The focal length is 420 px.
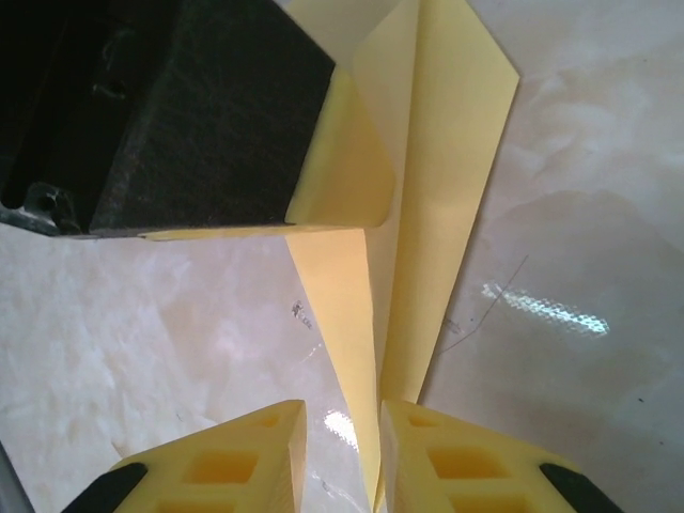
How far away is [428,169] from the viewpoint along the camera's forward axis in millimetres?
131

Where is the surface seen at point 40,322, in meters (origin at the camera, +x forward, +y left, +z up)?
(0.288, 0.210, -0.042)

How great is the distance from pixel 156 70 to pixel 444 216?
0.087 m

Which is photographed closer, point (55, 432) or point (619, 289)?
point (619, 289)

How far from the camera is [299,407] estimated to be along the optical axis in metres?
0.085

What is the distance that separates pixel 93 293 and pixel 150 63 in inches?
8.77

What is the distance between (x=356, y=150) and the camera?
0.278ft

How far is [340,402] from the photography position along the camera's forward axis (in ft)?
0.458

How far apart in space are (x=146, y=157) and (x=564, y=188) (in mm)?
98

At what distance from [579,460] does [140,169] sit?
0.369ft

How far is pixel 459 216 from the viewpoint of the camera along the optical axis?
0.124 metres

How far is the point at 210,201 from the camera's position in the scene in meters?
0.071

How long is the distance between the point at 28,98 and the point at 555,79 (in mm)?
119

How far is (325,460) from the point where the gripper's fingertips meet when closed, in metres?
0.057

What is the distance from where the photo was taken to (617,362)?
96mm

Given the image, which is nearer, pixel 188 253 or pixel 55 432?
pixel 188 253

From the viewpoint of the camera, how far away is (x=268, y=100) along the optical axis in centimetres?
7.2

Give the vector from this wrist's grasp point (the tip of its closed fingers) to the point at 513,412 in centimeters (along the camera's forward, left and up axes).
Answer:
(1.5, -4.4, -0.4)

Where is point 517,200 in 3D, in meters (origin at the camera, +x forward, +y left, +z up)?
(0.114, -0.048, 0.017)

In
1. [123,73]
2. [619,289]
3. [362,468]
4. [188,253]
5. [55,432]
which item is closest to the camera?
[123,73]

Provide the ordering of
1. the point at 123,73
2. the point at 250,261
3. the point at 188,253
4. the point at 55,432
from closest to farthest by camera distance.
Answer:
1. the point at 123,73
2. the point at 250,261
3. the point at 188,253
4. the point at 55,432

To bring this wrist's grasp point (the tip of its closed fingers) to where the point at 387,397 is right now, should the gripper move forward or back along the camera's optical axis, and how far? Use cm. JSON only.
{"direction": "forward", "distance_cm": 3.6}

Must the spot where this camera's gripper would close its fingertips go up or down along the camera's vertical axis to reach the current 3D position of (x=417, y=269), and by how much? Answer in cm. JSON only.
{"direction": "up", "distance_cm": 3.3}

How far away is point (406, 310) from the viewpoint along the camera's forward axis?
0.426 ft

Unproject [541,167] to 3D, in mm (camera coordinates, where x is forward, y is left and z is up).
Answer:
(112, -53, 25)

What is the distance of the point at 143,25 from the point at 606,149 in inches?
4.11

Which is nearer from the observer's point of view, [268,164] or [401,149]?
[268,164]
